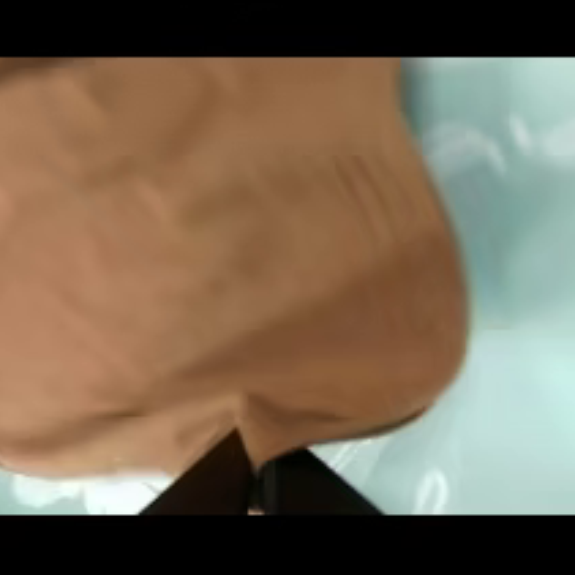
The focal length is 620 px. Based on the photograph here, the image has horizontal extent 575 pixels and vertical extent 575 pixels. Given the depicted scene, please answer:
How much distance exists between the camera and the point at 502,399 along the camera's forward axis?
0.173 meters

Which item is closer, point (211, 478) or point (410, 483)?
point (211, 478)

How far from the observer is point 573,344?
0.155 metres

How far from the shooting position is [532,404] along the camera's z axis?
0.552 ft

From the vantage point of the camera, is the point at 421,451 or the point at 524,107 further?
the point at 421,451

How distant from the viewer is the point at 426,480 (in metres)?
0.200

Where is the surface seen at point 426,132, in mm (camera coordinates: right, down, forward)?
(34, -38, 157)

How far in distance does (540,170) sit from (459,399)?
69mm

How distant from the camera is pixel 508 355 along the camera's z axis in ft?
0.549

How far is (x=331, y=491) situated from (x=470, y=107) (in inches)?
3.68

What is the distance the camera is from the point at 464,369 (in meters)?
0.177

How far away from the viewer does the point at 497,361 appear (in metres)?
0.170

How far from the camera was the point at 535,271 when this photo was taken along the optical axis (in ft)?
0.507

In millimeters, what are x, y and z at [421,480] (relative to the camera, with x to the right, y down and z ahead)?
(43, 62, 201)

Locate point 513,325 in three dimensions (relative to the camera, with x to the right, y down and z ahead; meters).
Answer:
(0.058, 0.010, 0.163)

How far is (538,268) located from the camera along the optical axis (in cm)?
15.4

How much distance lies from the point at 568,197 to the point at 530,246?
14mm

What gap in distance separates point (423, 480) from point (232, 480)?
8.1cm
